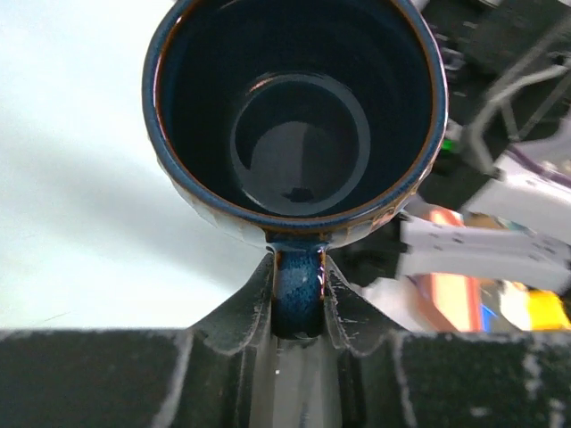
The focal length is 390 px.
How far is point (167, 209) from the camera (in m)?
0.43
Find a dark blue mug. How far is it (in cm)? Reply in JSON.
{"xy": [294, 85], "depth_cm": 14.6}
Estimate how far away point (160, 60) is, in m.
0.10
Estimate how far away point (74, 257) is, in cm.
34.2
